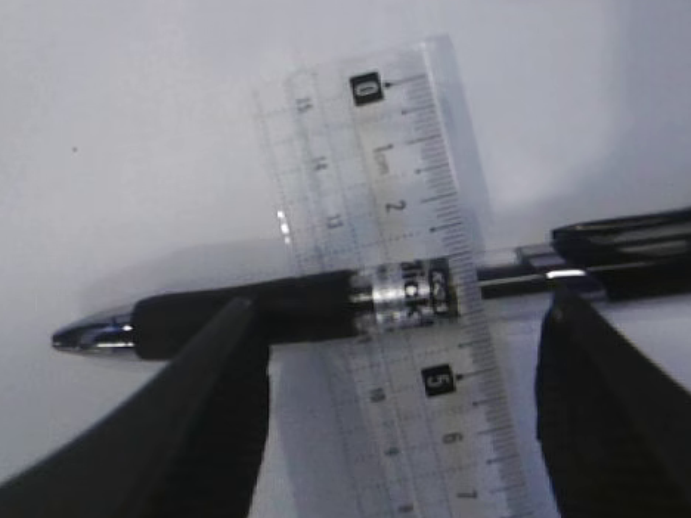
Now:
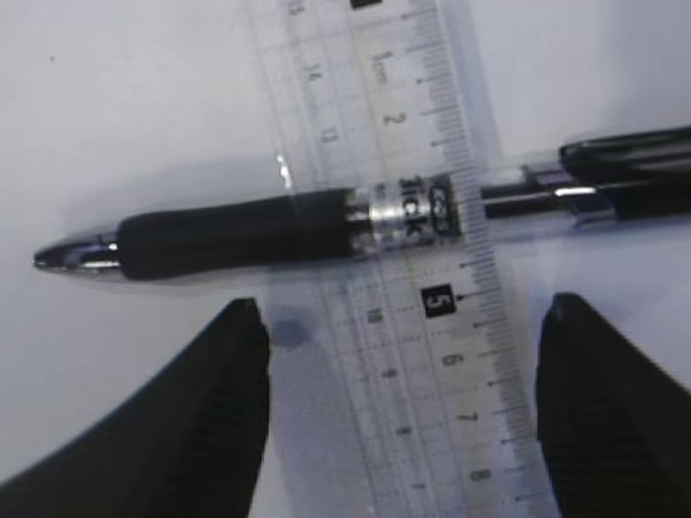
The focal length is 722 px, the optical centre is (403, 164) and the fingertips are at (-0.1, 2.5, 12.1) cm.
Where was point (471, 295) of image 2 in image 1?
[470, 375]
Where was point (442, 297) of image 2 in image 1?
[442, 377]
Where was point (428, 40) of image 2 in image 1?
[427, 133]
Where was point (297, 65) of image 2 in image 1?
[305, 157]
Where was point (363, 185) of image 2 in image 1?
[366, 268]
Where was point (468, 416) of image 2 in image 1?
[468, 494]
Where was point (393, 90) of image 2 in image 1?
[394, 180]
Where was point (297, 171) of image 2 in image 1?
[303, 256]
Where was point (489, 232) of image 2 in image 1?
[486, 312]
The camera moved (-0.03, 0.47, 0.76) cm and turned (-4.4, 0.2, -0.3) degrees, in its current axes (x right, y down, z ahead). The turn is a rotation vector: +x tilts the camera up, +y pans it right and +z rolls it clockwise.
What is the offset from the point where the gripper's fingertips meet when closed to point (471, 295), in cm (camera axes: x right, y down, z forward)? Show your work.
Match in image 1: (470, 375)
Lens distortion: small, but the point shifts too little to triangulate reliably
Depth ≈ 11.6 cm
Right of the camera = (x - centre x) * depth / focal length = (471 - 403) * 11.6 / 722 = 1.1 cm
Down from the camera = (y - centre y) * depth / focal length = (295 - 164) * 11.6 / 722 = 2.1 cm
From the fingertips = (right, down, depth) - fingertips = (1.1, 2.1, 11.6) - (-0.1, 2.5, 12.1) = (1.2, -0.4, -0.5) cm
Between the fingers? yes
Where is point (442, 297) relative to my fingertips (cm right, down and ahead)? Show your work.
Match in image 1: (442, 377)
Lens distortion: small, but the point shifts too little to triangulate reliably
Depth ≈ 11.6 cm
Right of the camera = (x - centre x) * depth / focal length = (442 - 403) * 11.6 / 722 = 0.6 cm
Down from the camera = (y - centre y) * depth / focal length = (297 - 164) * 11.6 / 722 = 2.1 cm
From the fingertips = (right, down, depth) - fingertips = (0.6, 2.1, 11.6) - (-0.1, 2.5, 12.1) = (0.7, -0.4, -0.5) cm
Between the fingers? yes
